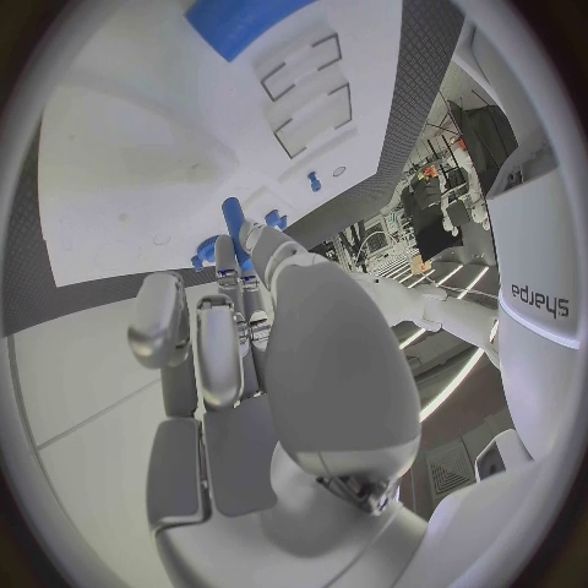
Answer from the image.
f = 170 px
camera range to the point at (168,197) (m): 0.12
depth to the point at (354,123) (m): 0.13
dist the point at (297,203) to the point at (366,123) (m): 0.16
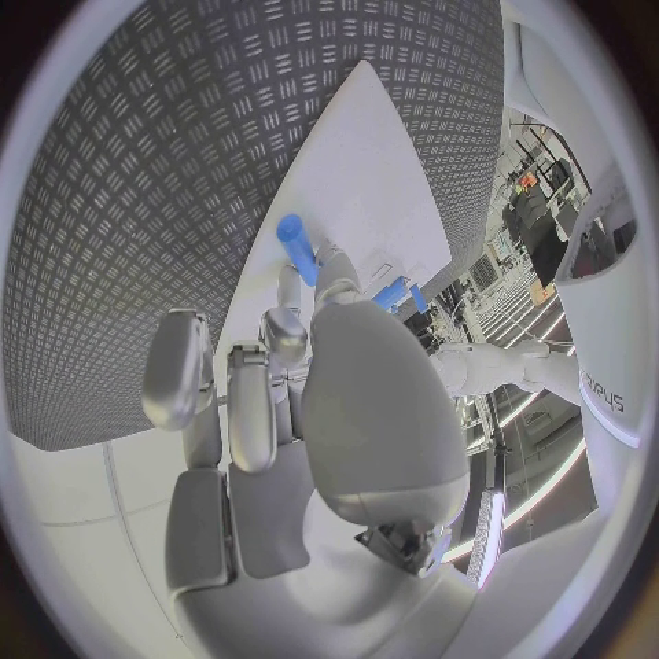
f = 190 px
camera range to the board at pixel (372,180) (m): 0.10
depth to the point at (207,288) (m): 0.11
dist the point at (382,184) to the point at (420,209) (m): 0.06
